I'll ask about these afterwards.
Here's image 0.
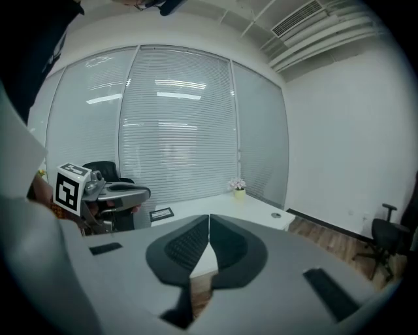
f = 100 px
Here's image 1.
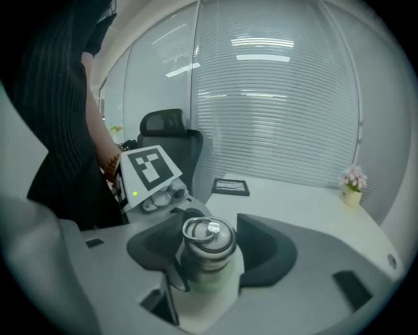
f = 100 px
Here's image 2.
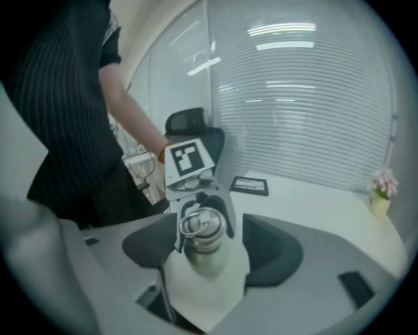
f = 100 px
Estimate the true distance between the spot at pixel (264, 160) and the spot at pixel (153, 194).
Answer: About 114.7 cm
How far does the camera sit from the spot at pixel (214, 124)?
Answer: About 61.5 cm
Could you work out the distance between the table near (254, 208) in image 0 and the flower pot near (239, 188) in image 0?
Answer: About 20.9 cm
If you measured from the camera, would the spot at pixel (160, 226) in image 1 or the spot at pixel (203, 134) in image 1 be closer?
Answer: The spot at pixel (160, 226) in image 1
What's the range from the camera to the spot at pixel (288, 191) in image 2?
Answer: About 34.1 cm
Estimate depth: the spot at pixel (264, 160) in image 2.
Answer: About 49.9 cm
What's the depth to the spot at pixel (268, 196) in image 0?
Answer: About 118.2 cm
